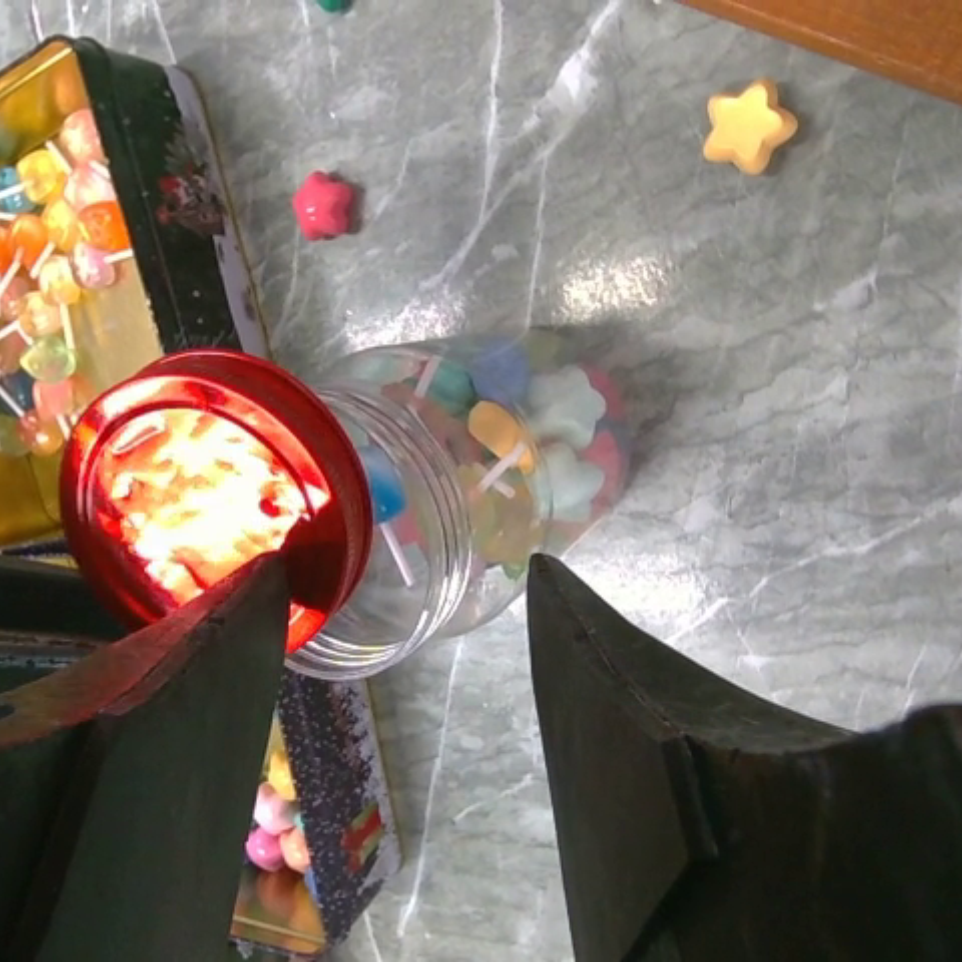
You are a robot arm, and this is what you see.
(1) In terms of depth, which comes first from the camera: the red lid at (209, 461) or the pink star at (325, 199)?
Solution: The red lid
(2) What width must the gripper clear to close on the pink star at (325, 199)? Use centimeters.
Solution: ~2 cm
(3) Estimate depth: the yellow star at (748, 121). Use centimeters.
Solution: ~21 cm
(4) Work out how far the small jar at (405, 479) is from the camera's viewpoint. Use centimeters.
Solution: ~16 cm
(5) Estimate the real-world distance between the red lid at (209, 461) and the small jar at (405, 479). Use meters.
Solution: ~0.04 m
